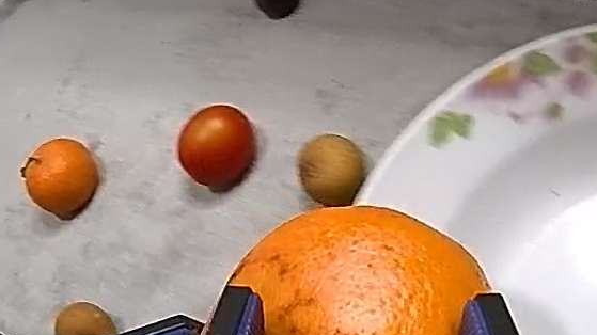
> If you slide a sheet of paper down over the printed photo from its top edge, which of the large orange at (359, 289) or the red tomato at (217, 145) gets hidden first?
the red tomato
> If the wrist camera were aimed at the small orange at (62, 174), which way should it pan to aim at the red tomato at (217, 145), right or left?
right
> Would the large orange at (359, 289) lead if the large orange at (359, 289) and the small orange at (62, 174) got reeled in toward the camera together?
yes
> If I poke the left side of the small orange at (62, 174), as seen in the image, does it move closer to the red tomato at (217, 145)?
yes
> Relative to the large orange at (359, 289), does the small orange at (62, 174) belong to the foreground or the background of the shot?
the background
